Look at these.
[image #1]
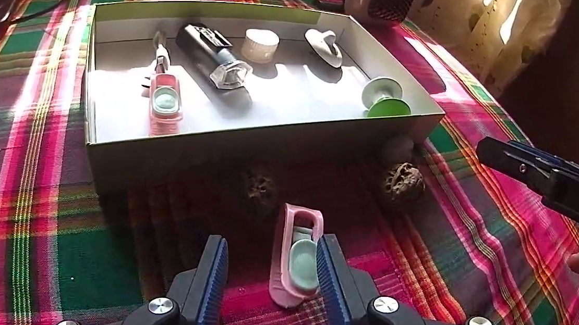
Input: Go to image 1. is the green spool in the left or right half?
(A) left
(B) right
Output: B
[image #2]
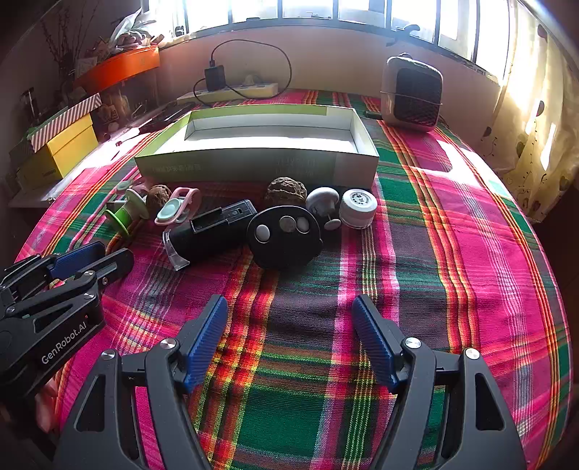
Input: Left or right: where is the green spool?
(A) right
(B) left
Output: B
